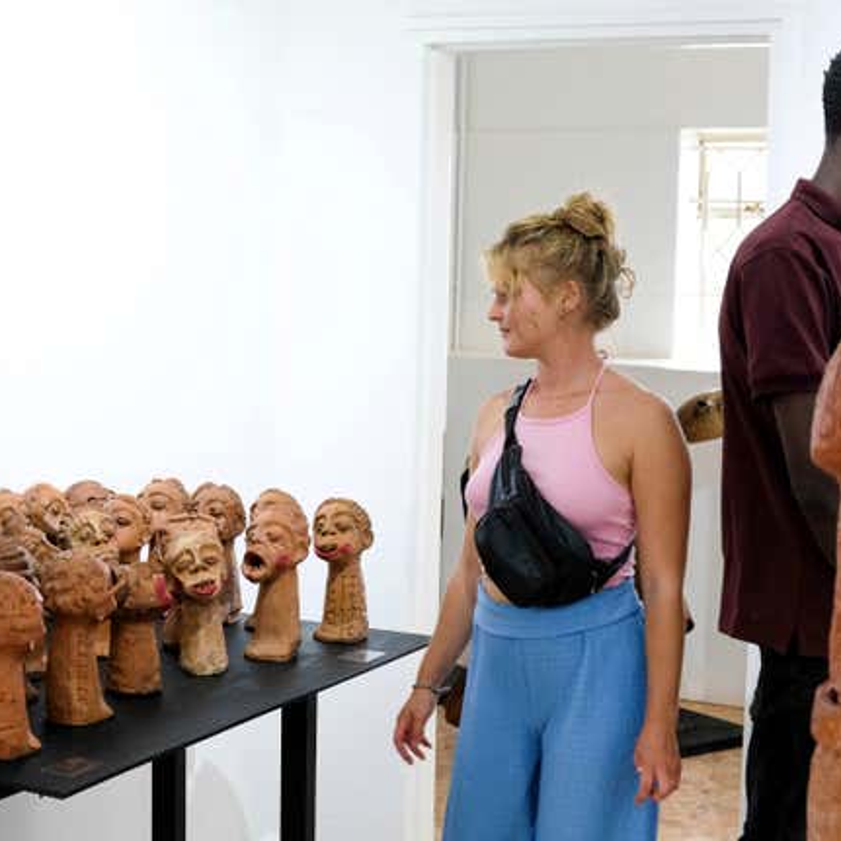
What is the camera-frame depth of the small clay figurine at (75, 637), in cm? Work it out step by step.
Edge pixels: (77, 549), (83, 726)
Real size across the view ~ 27.2 cm
Size in the image = sqrt((83 - 77)**2 + (726 - 549)**2) = 177 px
Focal length ~ 1600 px
Depth = focal length * real size / size in the image = 1600 * 27.2 / 177 = 245.9 cm
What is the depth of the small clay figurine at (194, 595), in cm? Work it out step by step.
Edge pixels: (189, 514), (202, 676)
Real size across the view ~ 28.0 cm
Size in the image = sqrt((202 - 189)**2 + (676 - 514)**2) = 163 px
Depth = focal length * real size / size in the image = 1600 * 28.0 / 163 = 274.8 cm
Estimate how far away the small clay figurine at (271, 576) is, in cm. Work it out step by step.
Edge pixels: (281, 489), (266, 662)
Real size across the view ~ 31.8 cm
Size in the image = sqrt((281 - 266)**2 + (662 - 489)**2) = 174 px
Depth = focal length * real size / size in the image = 1600 * 31.8 / 174 = 292.4 cm
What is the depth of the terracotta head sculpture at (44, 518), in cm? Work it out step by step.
Edge pixels: (41, 482), (62, 547)
Real size across the view ~ 11.9 cm
Size in the image = sqrt((62 - 41)**2 + (547 - 482)**2) = 68 px
Depth = focal length * real size / size in the image = 1600 * 11.9 / 68 = 280.0 cm
